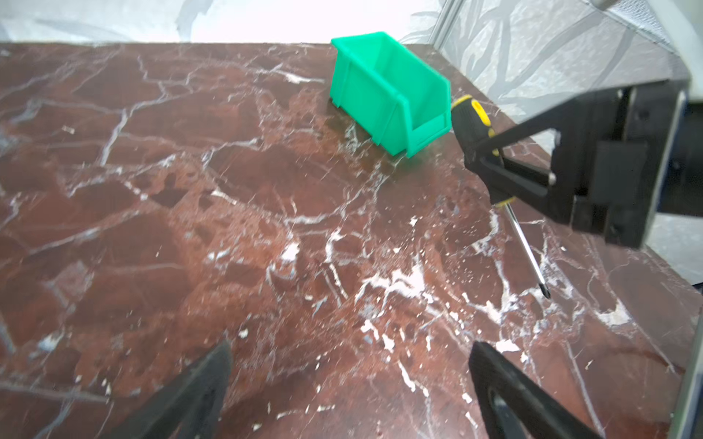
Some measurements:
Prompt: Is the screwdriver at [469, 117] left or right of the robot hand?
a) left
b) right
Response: b)

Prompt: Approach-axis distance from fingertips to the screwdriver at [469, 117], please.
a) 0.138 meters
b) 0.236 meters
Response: a)

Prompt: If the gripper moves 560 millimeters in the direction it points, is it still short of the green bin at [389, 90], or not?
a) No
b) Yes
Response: a)

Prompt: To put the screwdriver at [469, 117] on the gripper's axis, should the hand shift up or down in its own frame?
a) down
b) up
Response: b)

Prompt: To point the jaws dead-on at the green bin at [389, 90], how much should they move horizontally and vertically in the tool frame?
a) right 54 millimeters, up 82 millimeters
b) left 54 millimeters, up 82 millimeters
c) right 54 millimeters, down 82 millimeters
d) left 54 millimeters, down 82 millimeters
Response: a)

